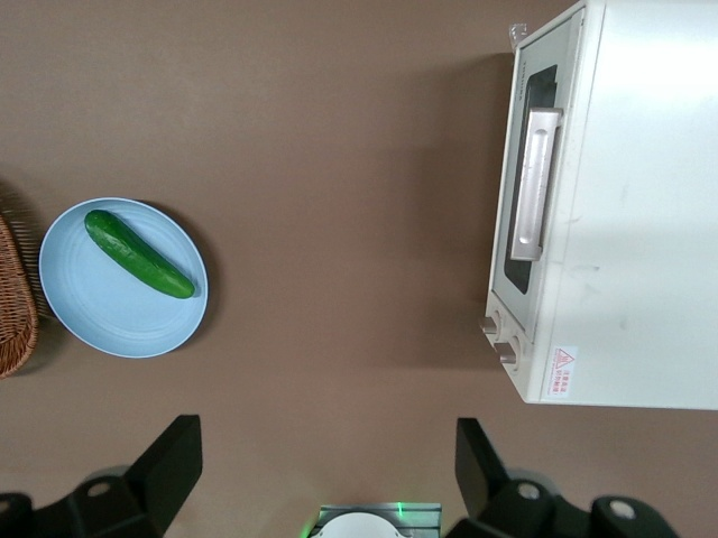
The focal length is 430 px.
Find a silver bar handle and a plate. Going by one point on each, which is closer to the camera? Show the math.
Silver bar handle: pixel (544, 120), depth ≈ 36.2 cm
Plate: pixel (120, 316), depth ≈ 60.9 cm
Depths: 36.2 < 60.9
Closer: silver bar handle
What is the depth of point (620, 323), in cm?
39.3
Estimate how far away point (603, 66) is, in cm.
33.2
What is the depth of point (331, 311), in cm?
61.4
